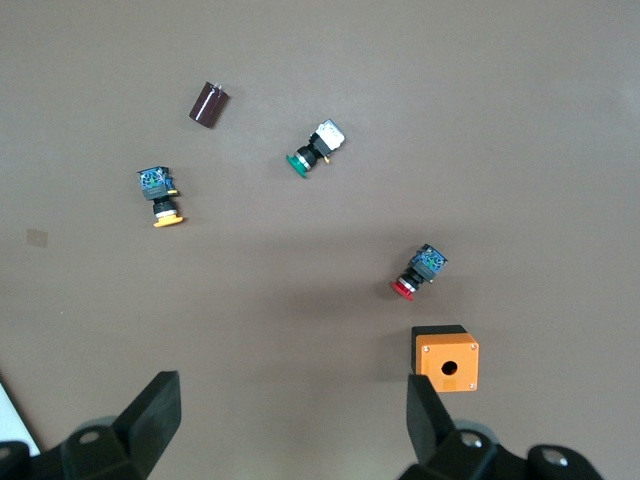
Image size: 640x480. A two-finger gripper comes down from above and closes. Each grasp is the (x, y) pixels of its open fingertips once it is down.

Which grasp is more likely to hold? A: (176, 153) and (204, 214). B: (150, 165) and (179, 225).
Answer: B

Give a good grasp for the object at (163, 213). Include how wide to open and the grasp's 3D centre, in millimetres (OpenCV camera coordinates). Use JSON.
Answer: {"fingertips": [[146, 201], [185, 189]], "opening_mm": 58, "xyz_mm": [-217, -64, 535]}

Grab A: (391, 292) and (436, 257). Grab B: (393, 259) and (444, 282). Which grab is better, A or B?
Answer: B

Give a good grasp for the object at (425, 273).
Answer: [[401, 259], [433, 282]]

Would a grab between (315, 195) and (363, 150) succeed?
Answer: No

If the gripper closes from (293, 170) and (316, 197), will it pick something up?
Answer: No

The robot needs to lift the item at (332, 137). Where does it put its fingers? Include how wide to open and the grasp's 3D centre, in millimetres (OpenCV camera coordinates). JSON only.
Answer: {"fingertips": [[303, 134], [332, 166]], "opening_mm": 58, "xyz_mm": [-6, -123, 523]}

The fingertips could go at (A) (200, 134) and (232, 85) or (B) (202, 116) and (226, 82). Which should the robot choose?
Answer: A

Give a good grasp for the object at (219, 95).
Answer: [[194, 96], [227, 116]]

